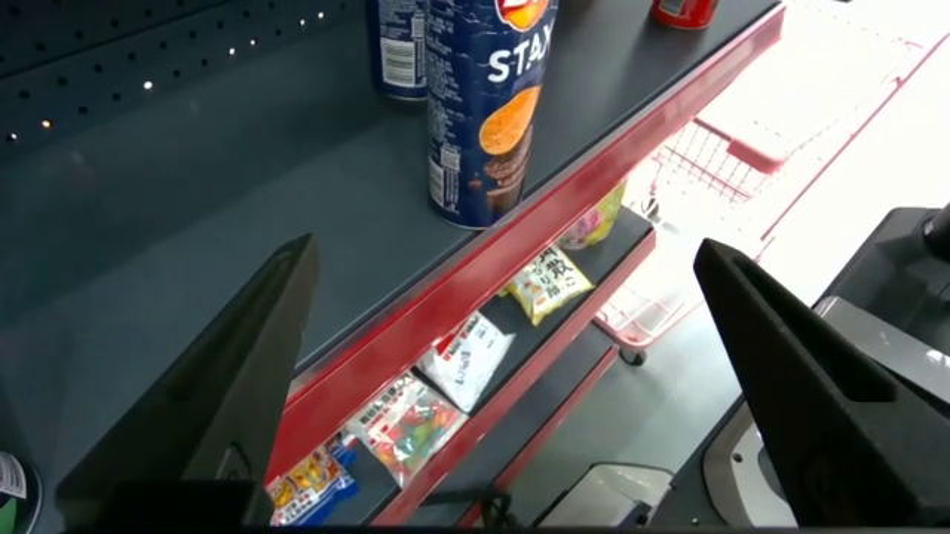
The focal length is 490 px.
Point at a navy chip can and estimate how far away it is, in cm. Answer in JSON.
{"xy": [486, 34], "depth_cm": 23.2}
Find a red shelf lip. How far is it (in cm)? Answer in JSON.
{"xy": [377, 353], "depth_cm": 29.2}
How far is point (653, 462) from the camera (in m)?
1.212
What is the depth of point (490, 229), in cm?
33.5
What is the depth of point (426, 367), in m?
0.692
